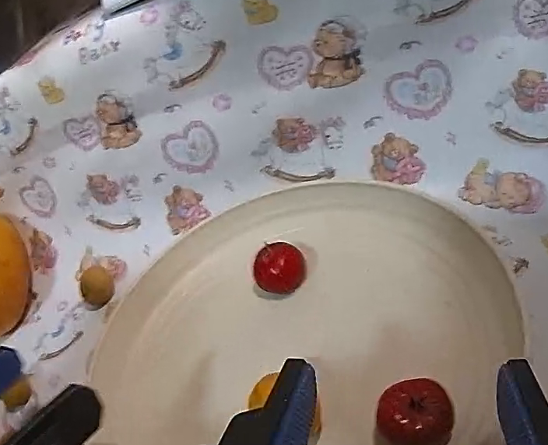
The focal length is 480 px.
camera depth of the spot at [110, 426] - 19.5 cm.
the spot at [528, 331] range from camera - 14.4 cm.
farther from camera (the spot at [1, 215] vs the spot at [212, 309]) - The spot at [1, 215].
